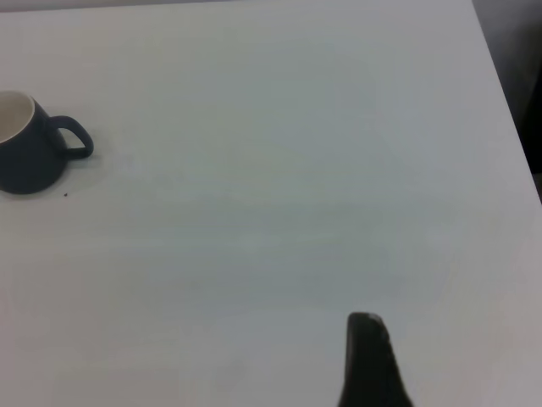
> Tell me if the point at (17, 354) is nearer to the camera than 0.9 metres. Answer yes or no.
yes
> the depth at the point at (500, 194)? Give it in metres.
0.54 metres
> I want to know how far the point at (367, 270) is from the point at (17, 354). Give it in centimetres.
34 centimetres
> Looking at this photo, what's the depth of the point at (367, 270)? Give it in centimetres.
51 centimetres
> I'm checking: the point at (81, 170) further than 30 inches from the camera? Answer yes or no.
no
